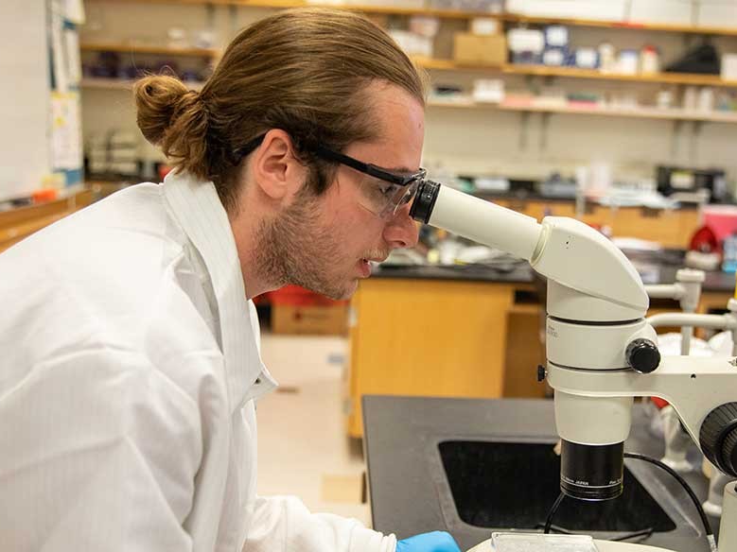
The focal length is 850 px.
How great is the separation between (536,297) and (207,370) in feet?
8.97

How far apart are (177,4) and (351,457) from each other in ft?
13.0

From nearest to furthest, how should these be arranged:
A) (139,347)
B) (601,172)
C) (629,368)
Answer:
1. (139,347)
2. (629,368)
3. (601,172)

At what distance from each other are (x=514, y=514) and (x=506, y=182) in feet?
16.0

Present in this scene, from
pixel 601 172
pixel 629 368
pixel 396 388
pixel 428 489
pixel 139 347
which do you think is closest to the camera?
pixel 139 347

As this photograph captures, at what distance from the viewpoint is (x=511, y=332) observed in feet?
11.8

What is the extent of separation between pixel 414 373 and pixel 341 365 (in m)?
1.47

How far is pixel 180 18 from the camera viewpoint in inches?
242

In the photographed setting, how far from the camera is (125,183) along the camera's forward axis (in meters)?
5.77

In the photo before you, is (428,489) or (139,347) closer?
(139,347)

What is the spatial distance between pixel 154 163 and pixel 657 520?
5.43 metres

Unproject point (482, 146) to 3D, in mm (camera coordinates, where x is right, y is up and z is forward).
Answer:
(869, 986, 6435)

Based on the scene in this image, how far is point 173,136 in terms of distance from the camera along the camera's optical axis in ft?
3.47

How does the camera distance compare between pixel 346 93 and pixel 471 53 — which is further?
pixel 471 53

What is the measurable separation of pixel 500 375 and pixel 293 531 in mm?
2321

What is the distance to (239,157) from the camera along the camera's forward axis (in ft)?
3.34

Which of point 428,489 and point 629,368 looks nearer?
point 629,368

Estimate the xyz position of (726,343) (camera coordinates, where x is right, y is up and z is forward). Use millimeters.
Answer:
(576, -109, 1350)

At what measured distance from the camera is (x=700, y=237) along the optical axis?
343 centimetres

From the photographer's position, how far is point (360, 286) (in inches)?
129

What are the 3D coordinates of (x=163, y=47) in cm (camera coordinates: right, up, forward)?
(-138, 154, 583)

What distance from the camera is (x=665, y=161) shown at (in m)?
6.48

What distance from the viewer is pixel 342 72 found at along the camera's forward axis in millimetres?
992
